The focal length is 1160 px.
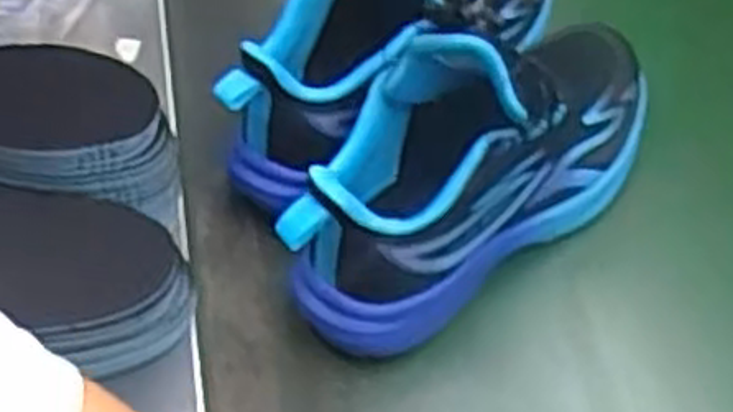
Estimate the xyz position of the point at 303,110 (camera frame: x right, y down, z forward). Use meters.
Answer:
(-0.034, -0.051, 0.614)

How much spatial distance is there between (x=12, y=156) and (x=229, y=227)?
0.139m

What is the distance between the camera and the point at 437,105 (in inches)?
24.28

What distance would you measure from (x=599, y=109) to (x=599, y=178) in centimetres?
3.9

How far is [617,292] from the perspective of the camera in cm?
64.4

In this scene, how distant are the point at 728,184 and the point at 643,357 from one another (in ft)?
0.446

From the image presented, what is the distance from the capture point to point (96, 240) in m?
0.582

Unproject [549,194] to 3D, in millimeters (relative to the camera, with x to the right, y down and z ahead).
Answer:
(99, -6, 632)

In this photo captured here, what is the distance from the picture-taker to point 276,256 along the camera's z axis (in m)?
0.663

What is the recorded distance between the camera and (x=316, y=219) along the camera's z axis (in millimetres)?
544

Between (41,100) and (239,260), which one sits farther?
(239,260)

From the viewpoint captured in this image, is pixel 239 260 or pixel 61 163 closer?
pixel 61 163

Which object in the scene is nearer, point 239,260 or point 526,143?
point 526,143

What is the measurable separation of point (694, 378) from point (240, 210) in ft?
0.870

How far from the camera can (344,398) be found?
608 millimetres

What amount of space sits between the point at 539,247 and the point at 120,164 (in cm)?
23.4

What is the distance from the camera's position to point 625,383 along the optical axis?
609 millimetres

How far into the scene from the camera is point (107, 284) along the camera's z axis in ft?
1.927

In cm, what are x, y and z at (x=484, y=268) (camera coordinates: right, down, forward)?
(6.2, 3.3, 62.0)

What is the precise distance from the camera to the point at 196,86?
879mm

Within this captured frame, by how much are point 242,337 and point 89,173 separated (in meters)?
0.123
